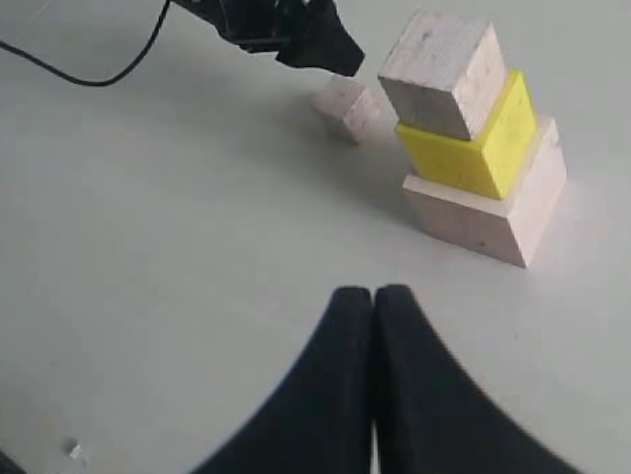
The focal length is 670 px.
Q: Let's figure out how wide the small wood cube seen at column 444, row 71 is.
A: ~0.071 m
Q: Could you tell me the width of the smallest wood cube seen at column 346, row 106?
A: ~0.052 m
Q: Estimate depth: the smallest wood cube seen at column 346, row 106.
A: ~0.585 m
